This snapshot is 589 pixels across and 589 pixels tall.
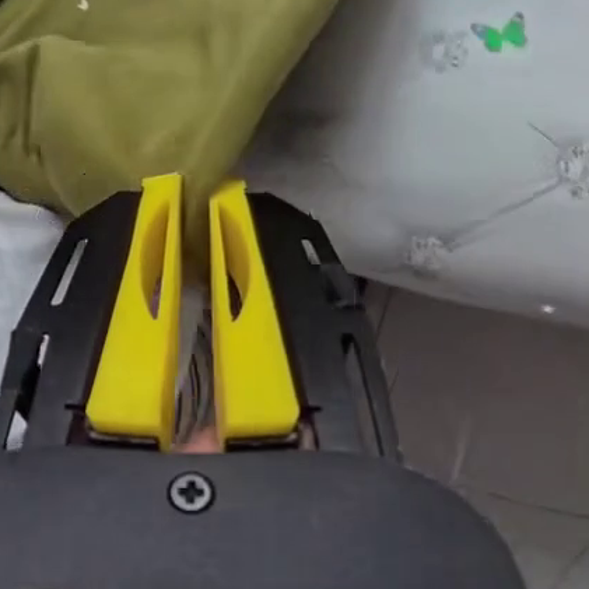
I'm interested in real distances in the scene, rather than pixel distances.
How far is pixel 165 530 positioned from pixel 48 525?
0.016 meters

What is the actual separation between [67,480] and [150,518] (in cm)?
1.3

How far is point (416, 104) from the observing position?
26.3cm

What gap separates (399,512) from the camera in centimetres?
5.6

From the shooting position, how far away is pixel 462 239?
0.270 m

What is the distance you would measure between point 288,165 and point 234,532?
0.953ft

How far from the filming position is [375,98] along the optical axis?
0.897 ft

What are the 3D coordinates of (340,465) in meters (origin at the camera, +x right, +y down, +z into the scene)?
(0.008, 0.026, 0.059)

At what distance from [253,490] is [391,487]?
0.067 feet

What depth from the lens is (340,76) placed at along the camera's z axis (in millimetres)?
281

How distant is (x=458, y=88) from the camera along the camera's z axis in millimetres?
250

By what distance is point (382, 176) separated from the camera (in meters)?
0.281

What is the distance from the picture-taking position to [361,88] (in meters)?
0.276

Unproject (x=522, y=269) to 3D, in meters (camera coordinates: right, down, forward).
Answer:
(0.157, -0.008, 0.257)

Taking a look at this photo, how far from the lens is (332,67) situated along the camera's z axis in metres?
0.283

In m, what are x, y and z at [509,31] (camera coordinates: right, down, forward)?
(0.170, -0.169, 0.228)
